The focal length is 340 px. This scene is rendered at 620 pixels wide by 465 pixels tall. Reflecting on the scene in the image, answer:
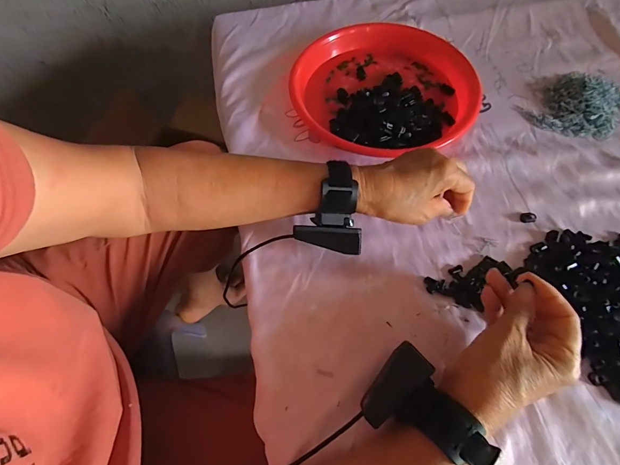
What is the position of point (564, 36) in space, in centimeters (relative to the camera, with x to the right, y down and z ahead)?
(40.4, -31.1, 54.6)

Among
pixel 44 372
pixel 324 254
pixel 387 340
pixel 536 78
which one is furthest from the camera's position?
pixel 536 78

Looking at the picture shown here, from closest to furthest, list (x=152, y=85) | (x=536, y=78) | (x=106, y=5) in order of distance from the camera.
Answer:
(x=536, y=78) → (x=106, y=5) → (x=152, y=85)

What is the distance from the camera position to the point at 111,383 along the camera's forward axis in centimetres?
28.5

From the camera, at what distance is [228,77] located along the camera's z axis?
19.92 inches

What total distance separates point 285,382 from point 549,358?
8.79 inches

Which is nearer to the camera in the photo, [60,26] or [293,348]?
[293,348]

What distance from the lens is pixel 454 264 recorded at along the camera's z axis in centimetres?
37.6

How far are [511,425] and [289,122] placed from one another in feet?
1.39

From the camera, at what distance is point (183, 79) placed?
0.88 m

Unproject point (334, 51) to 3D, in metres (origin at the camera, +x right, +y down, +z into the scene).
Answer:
(0.037, -0.281, 0.527)

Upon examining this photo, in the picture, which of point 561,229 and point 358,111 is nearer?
point 561,229

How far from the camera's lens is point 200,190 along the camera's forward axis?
0.31m

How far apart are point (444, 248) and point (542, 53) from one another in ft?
1.27

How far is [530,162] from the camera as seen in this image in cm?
43.4

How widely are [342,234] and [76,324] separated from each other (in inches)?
9.75

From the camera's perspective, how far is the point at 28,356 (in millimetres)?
217

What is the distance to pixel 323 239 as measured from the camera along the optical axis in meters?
0.35

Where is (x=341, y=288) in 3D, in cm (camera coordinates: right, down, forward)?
(3.4, 6.0, 36.6)

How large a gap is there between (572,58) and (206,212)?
58.9 cm

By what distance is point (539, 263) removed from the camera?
0.37 metres

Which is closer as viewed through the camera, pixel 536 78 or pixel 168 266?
pixel 168 266

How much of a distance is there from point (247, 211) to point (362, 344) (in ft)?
0.58
